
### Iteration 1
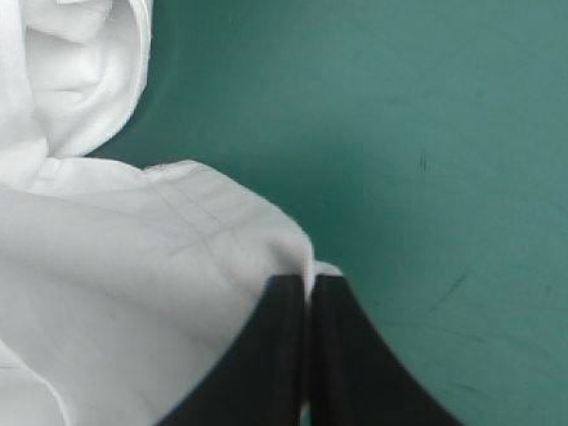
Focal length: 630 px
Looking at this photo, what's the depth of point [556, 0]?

roughly 0.263 metres

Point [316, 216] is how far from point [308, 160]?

roughly 0.025 metres


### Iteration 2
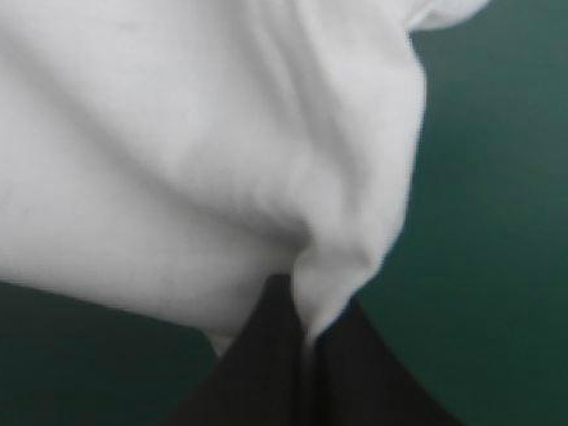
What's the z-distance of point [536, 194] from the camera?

roughly 0.162 metres

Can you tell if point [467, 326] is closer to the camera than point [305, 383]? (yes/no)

no

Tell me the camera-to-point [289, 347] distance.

roughly 0.095 metres

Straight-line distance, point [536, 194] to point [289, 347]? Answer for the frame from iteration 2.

roughly 0.095 metres

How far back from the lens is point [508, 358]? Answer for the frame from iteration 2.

roughly 0.176 metres

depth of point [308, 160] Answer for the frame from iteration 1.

roughly 0.275 metres

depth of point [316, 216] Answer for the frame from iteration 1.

roughly 0.277 metres

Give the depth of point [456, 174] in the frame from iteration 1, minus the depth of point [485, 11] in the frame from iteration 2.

0.124 metres

